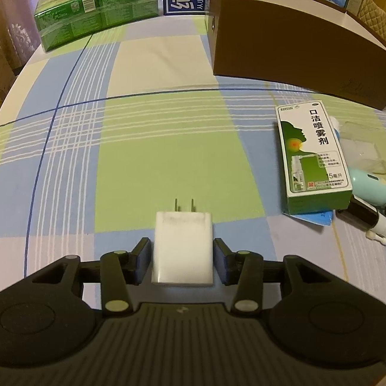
- Which one's further back, the spot at pixel <307, 116> or the white charger at <182, 252>?
= spot at pixel <307, 116>
- Which one's further back, the spot at pixel <111, 196> or the spot at pixel <25, 99>?
= spot at pixel <25, 99>
- Which one's further back, the spot at pixel <122, 37> or the spot at pixel <339, 127>?
= spot at pixel <122, 37>
- Which one's further back, the spot at pixel <65, 20> or the spot at pixel <328, 142>?
= spot at pixel <65, 20>
- Estimate how far the spot at pixel <25, 99> lies from the white charger at <182, 252> in the physical scene. (in m)
= 0.336
- Distance between the spot at pixel <122, 37> and the spot at pixel <339, 127> please
(in m)
= 0.404
